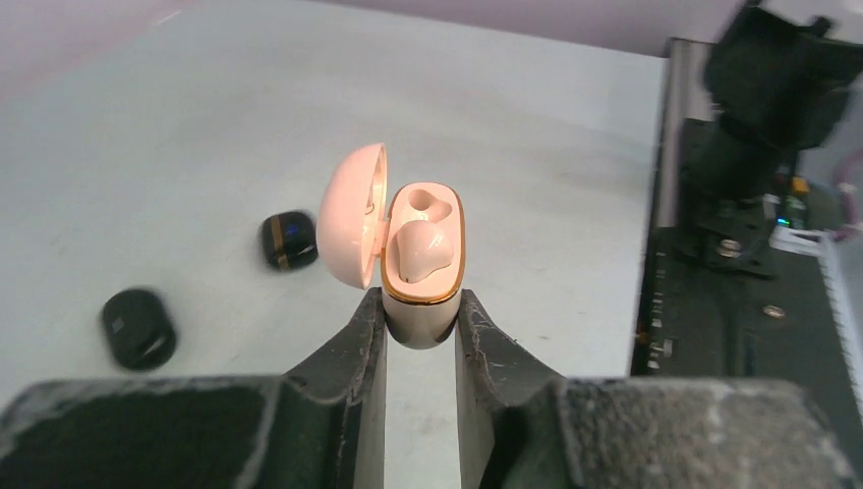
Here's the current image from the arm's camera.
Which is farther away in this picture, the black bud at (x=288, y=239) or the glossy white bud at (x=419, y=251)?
black bud
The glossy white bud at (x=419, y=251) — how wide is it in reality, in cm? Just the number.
1.5
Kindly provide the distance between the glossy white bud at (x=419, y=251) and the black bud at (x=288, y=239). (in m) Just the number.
0.243
